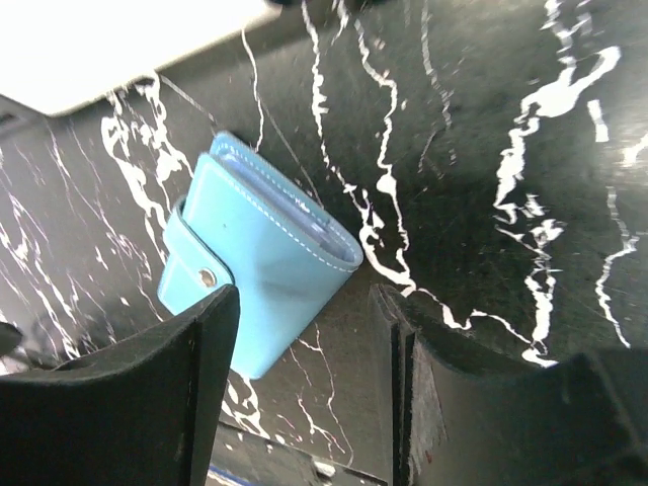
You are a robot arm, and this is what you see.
Estimate the extra distance from the camera to the point at (83,303) compared with the point at (500,318).
(a) 9.2 centimeters
(b) 30.5 centimeters
(c) 16.8 centimeters
-> (c)
I'm trying to figure out if the point at (330,231) or the point at (398,57) is closer to the camera. Which?
(a) the point at (330,231)
(b) the point at (398,57)
-> (b)
Can you tell me whether the point at (398,311) or the point at (24,88) is closer to the camera?
(a) the point at (24,88)
(b) the point at (398,311)
-> (b)
Has the point at (597,311) got more than 6 centimeters of space between it and the camera?
(a) Yes
(b) No
-> (a)
Q: distance between the point at (398,57) and the point at (398,311)?
(a) 7.6 centimeters
(b) 16.7 centimeters
-> (a)
how far between the point at (330,231) and the point at (83,303)
(a) 25.4 centimeters
(b) 42.5 centimeters
(c) 15.2 centimeters
-> (a)
